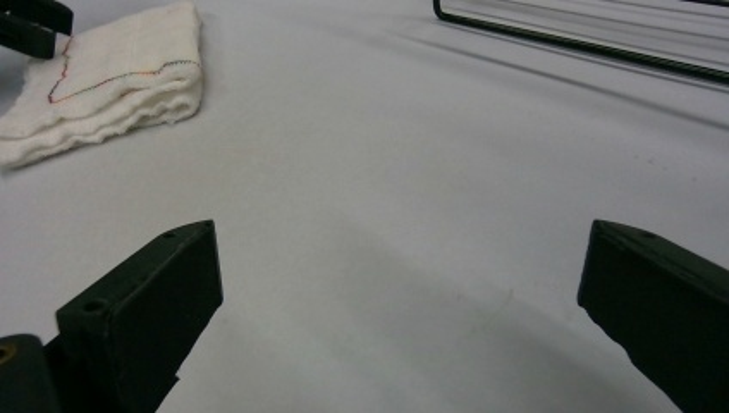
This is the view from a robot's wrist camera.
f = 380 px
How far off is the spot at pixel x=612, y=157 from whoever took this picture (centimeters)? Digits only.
15
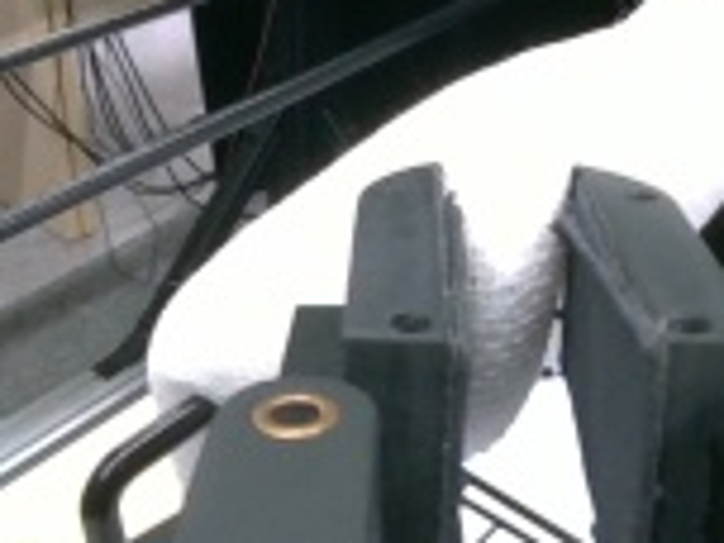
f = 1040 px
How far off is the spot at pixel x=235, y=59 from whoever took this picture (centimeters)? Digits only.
142
